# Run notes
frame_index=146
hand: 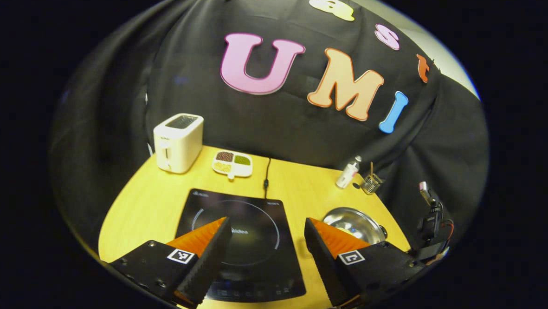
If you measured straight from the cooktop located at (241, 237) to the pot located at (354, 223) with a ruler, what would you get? 368 mm
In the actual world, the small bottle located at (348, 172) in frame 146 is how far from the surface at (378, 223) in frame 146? 324 mm
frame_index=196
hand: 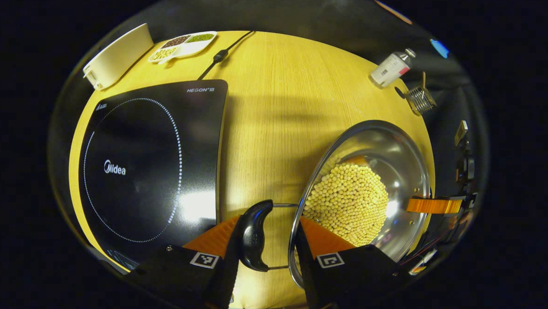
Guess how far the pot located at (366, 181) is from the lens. 198 mm
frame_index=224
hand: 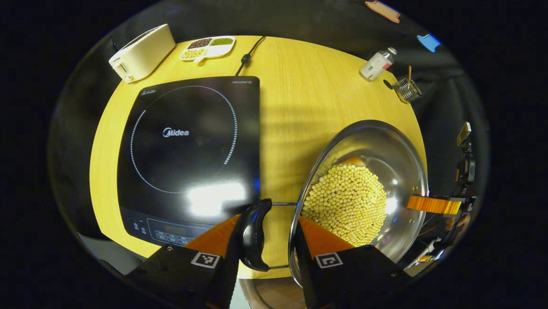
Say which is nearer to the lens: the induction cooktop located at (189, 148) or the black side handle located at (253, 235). The black side handle
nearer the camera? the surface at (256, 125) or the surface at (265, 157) The surface at (256, 125)
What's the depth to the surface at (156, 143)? 184 mm
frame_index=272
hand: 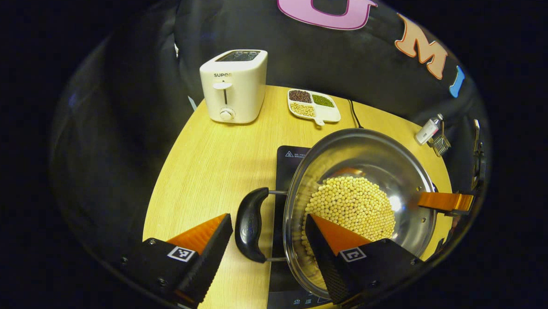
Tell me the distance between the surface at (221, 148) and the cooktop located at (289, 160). 149 mm
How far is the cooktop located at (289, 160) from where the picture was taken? 239 mm
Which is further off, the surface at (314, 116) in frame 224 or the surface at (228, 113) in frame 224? The surface at (314, 116) in frame 224
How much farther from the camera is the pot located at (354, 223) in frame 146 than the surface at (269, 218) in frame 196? 225 mm
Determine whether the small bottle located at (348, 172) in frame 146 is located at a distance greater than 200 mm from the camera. Yes
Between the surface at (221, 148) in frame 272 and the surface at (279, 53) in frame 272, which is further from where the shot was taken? The surface at (279, 53) in frame 272
